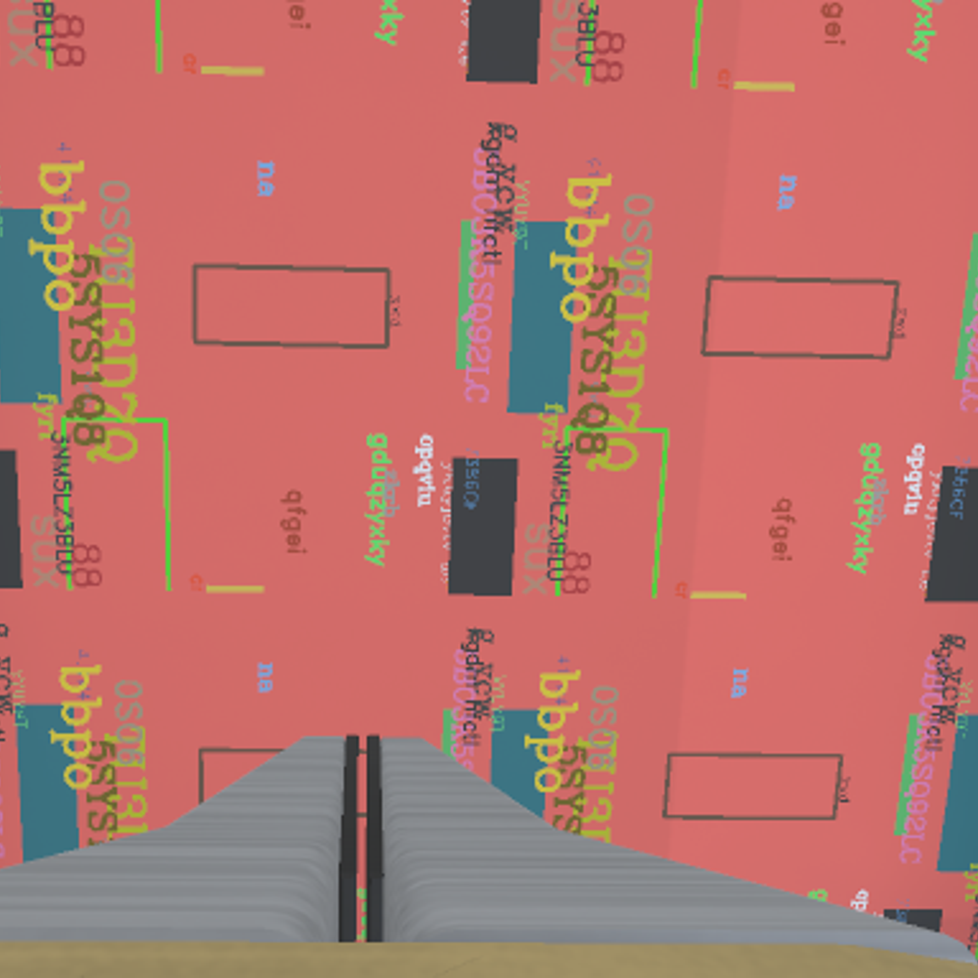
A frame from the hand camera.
Q: Depth of the bin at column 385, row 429 from the viewer? Answer in mm. Leave out the unit.
A: 186
Q: Depth of the surface at column 538, row 47 from the viewer? Answer in mm. Leave out the unit.
A: 173
Q: Depth of the surface at column 235, row 556 from the viewer? Answer in mm. Leave out the unit.
A: 190
Q: Depth of the surface at column 734, row 643 from the viewer? Answer in mm. Leave out the unit.
A: 195
Q: Work out how much the end effector should move sideways and vertically to point at the surface at column 235, row 556. Answer in mm.
A: 24 left and 10 up
Q: Say the move that gets the fingers lined up with the bin. Answer in mm.
A: 4 right and 34 up
Q: Tell me the sideways offset of the surface at column 734, row 643 relative to the end effector. Answer in mm.
A: 71 right
Q: My camera shows the surface at column 538, row 47; should I move up or down in this frame to point straight at it?
A: up
